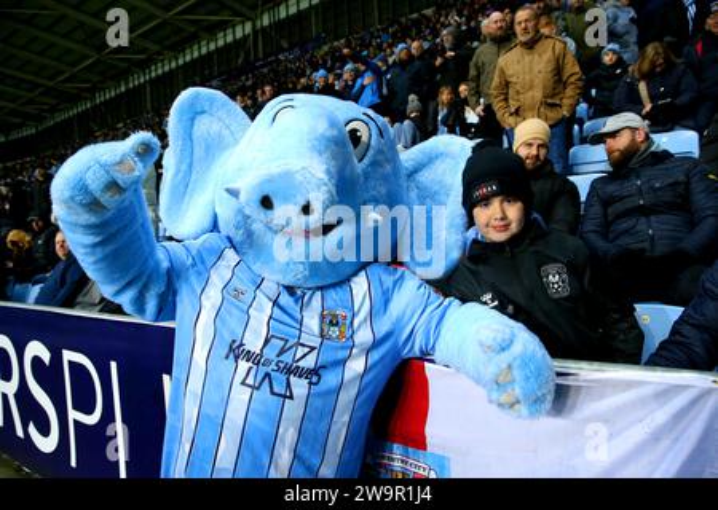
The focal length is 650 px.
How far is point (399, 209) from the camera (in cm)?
171.6
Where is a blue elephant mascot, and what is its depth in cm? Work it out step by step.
Position in the image: (291, 279)
Opposite edges: (71, 160), (540, 413)
Size in pixels = √((540 − 71)² + (413 − 160)²) = 533 px
Real size ≈ 130.9 cm
Depth = focal length × real size / size in pixels = 650 × 130.9 / 533 = 159.6 cm
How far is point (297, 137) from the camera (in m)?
1.52
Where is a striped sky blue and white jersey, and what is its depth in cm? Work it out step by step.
Position in the image: (284, 362)
Opposite edges: (169, 400), (457, 305)
Size in pixels = √((457 − 169)² + (400 − 305)²) = 303 px
Real size ≈ 74.1 cm
Depth = focal length × real size / size in pixels = 650 × 74.1 / 303 = 159.0 cm
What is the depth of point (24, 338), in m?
2.58
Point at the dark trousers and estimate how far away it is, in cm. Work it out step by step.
Position in the image: (651, 284)
Opposite edges: (597, 282), (698, 282)
Size in pixels = 698 − 597 = 101 px
Real size ≈ 44.7 cm
Depth = focal length × real size / size in pixels = 650 × 44.7 / 101 = 287.7 cm
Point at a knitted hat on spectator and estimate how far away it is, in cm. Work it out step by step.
Position in the image: (493, 177)
Opposite edges: (463, 182), (527, 172)
Size in pixels = √((527 − 463)² + (182 − 172)²) = 65 px
Real size ≈ 20.5 cm
Depth = focal length × real size / size in pixels = 650 × 20.5 / 65 = 205.0 cm
